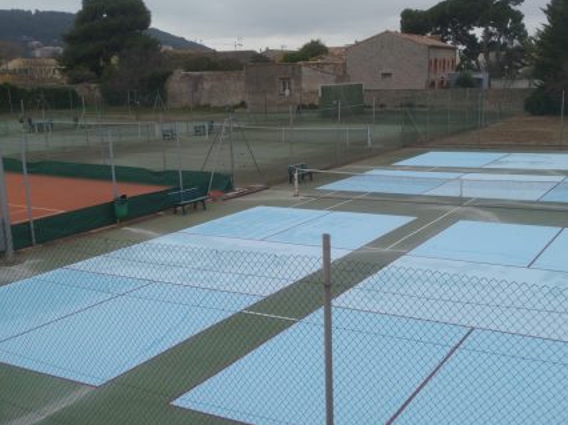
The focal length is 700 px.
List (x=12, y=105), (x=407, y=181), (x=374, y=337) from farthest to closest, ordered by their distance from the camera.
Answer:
(x=12, y=105)
(x=407, y=181)
(x=374, y=337)

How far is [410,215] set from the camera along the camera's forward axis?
1961 centimetres

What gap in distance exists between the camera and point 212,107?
6909 cm

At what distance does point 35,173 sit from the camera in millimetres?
29343

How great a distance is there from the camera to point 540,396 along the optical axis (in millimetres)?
8634

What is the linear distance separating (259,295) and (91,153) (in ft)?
83.0

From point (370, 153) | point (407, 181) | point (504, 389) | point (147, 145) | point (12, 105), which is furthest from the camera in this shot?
point (12, 105)

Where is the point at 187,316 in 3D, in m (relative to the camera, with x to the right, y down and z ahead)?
(-1.66, 1.79, 12.02)

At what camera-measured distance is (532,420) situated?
8.10 meters

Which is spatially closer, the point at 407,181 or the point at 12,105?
the point at 407,181

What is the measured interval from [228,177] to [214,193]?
115cm

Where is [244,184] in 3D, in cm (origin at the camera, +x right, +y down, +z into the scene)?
(-141, -101, 2523)

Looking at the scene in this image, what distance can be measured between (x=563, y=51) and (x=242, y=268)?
42027 millimetres

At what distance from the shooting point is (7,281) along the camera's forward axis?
14.6 meters

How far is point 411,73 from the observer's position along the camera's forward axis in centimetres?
6575

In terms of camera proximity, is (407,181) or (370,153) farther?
(370,153)

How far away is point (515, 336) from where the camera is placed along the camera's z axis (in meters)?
10.4

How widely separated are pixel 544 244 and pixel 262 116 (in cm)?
4079

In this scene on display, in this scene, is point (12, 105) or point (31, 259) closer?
point (31, 259)

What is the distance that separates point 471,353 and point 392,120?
43025 millimetres

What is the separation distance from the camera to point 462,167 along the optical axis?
29.2 meters

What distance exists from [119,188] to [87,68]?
2408 inches

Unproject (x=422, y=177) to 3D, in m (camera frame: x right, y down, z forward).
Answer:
(5.24, -1.31, 26.19)
